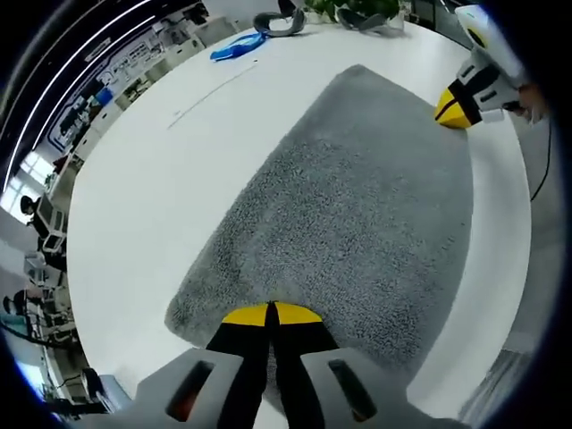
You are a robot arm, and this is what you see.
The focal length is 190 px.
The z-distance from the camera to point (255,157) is 184 mm.
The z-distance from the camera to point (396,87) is 182 mm.
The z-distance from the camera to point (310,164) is 149 mm.
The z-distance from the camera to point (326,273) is 114 mm.
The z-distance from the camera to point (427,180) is 122 mm.
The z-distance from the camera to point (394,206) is 121 mm.
